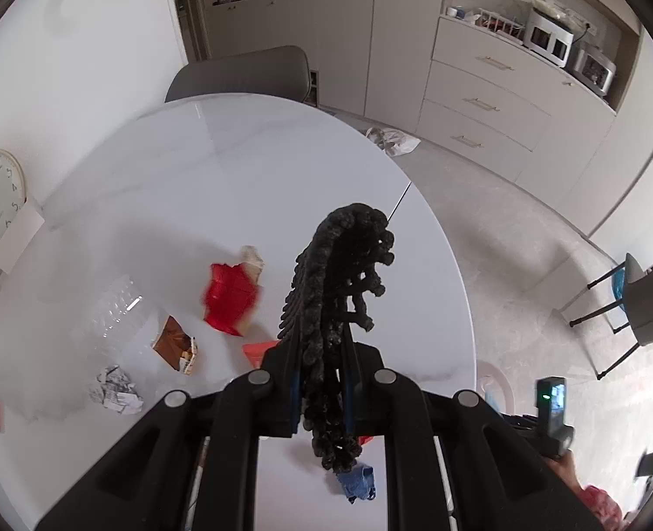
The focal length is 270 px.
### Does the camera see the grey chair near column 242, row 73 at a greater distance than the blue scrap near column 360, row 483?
yes

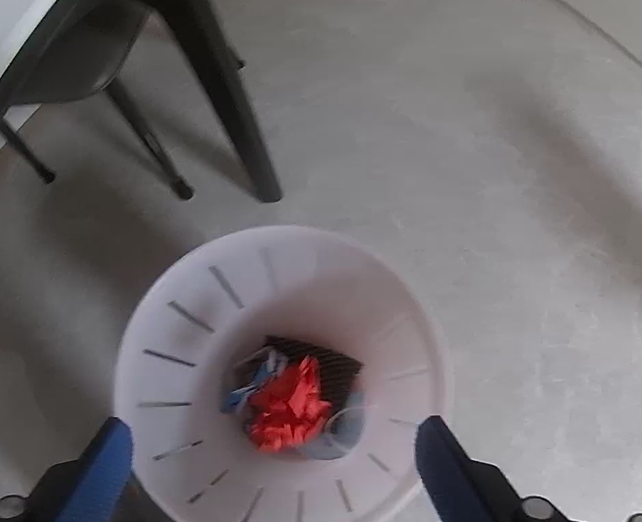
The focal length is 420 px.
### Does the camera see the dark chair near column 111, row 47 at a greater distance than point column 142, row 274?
no

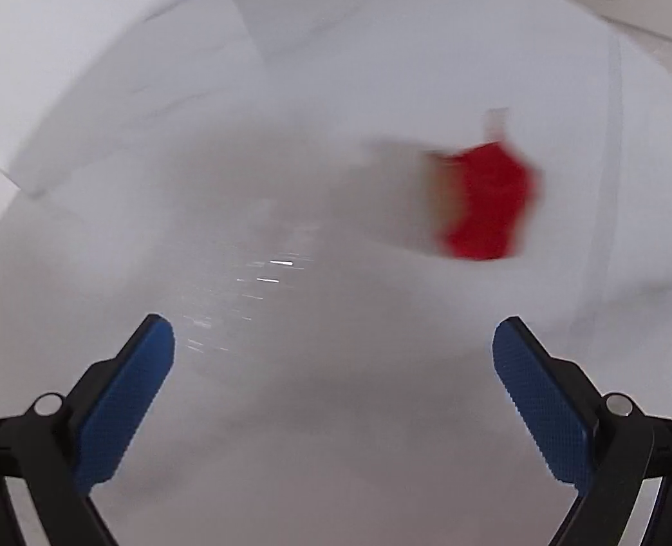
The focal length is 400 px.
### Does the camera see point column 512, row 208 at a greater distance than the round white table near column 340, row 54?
no

